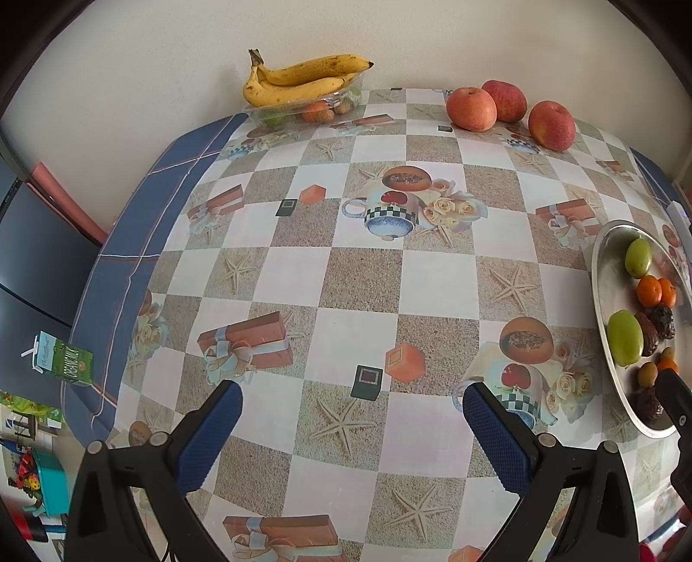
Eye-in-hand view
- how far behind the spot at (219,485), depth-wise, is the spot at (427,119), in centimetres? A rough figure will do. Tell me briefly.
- Estimated 14 cm.
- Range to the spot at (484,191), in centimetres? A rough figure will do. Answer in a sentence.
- I'd say 23 cm.
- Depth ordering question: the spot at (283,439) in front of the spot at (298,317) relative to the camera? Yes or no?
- yes
